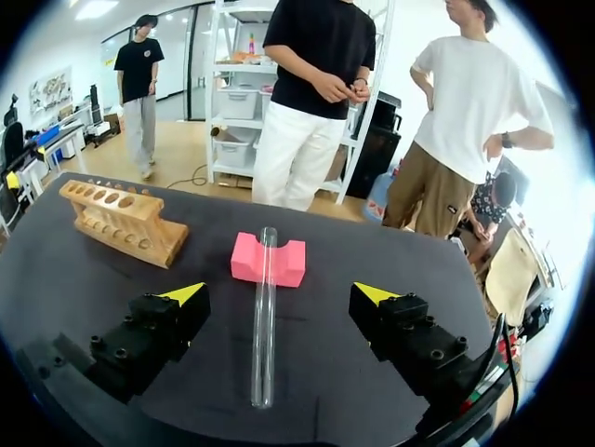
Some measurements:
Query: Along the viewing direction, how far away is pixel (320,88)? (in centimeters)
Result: about 52.8 cm
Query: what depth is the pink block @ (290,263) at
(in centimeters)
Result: about 20.5 cm
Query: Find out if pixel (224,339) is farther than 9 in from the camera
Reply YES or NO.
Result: NO
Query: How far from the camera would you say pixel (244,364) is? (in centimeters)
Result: about 14.7 cm
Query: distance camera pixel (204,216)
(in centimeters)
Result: about 28.7 cm
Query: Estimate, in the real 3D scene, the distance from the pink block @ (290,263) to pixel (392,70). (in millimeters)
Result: about 1948 mm
